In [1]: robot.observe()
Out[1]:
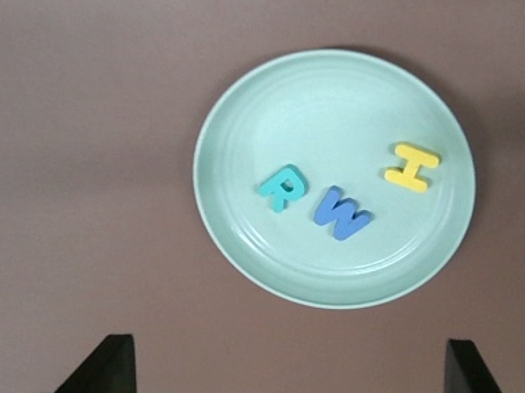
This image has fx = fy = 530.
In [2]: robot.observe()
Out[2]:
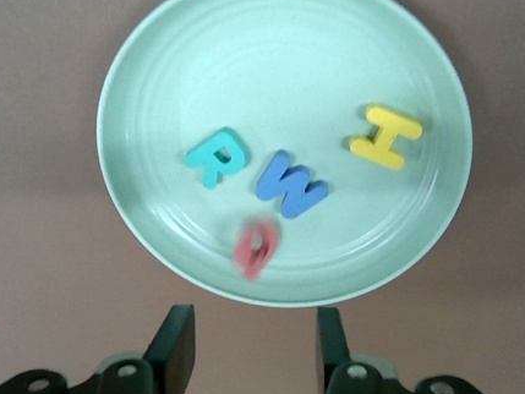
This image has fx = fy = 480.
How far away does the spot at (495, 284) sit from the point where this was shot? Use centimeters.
31.5
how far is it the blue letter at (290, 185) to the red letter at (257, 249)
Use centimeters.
5.1
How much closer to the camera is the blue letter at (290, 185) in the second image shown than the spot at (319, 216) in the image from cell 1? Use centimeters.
11.9
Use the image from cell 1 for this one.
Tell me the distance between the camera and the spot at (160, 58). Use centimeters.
38.6
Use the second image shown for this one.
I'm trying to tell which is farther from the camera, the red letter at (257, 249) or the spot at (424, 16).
red letter at (257, 249)
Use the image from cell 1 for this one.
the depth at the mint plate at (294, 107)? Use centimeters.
37.3
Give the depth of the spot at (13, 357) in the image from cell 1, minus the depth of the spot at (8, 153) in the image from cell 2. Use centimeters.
25.2
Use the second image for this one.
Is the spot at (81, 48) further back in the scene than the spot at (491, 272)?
no
